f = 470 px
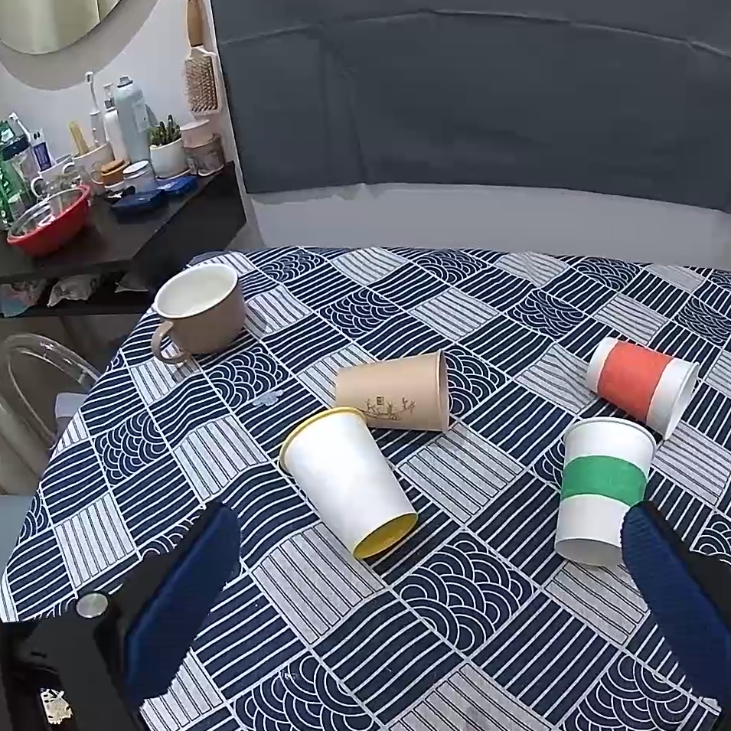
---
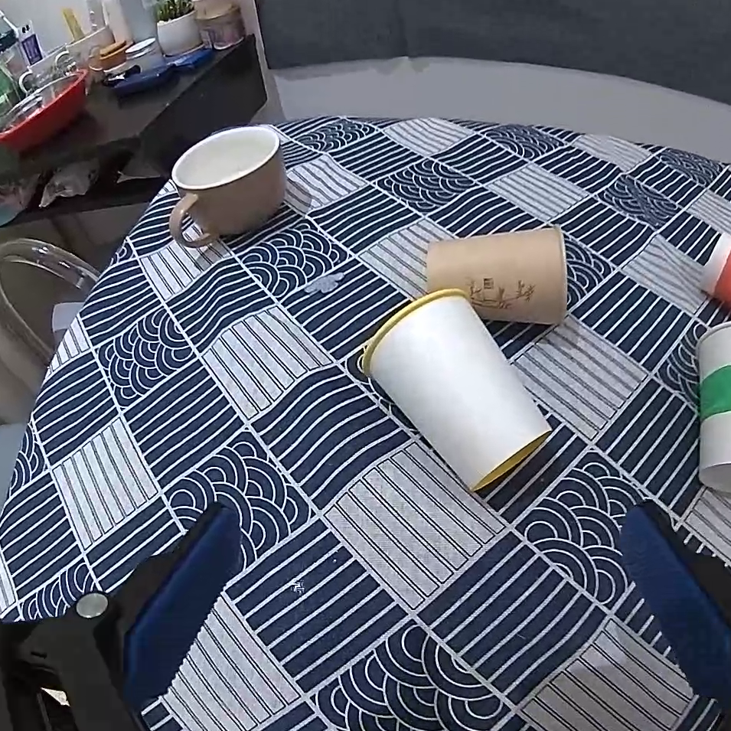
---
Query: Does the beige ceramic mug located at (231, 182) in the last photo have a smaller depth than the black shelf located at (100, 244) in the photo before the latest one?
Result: Yes.
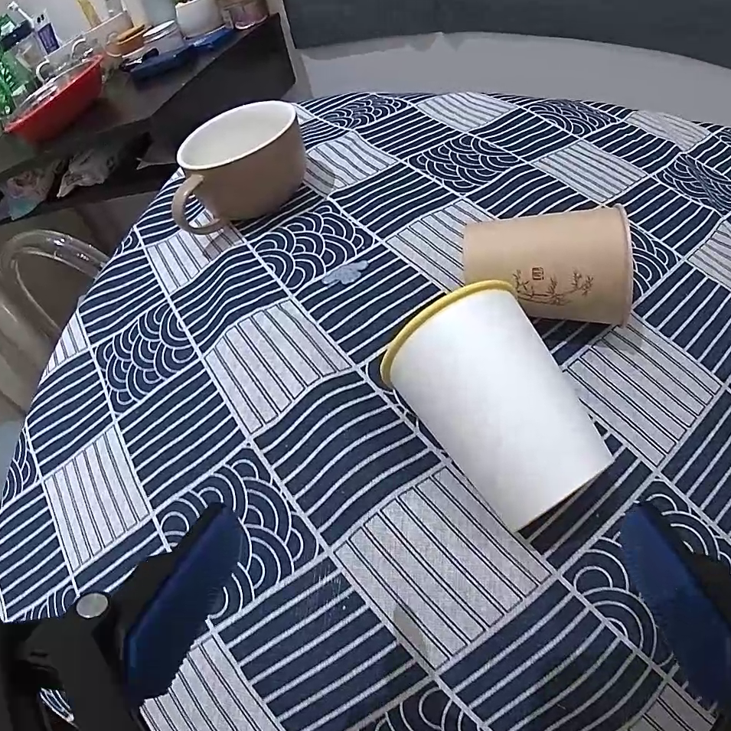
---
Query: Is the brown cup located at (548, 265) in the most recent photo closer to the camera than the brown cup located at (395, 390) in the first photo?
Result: Yes.
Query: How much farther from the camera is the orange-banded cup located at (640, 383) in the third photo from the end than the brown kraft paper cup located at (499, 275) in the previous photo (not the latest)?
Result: 9.1 centimetres.
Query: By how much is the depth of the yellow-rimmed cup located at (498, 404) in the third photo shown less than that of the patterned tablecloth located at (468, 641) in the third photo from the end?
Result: 9.6 centimetres.
